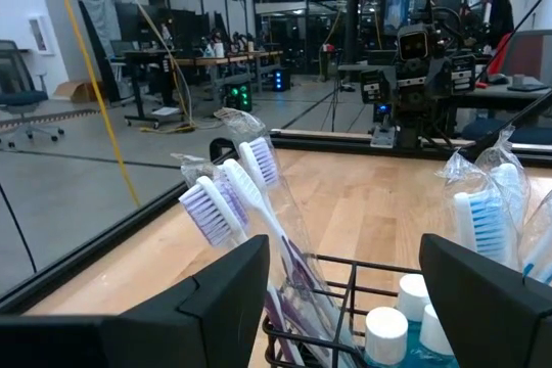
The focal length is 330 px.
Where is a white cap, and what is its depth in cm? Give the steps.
Position in the image: (385, 337)
Opposite edges: (365, 335), (406, 335)
Apparent size = 406 - 365 = 41 px
Physical size ≈ 2.1 cm
Distance from the camera = focal length * physical size / apparent size = 330 * 2.1 / 41 = 16.9 cm
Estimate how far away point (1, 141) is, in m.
3.923
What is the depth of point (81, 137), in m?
4.171
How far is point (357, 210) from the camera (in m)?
0.510
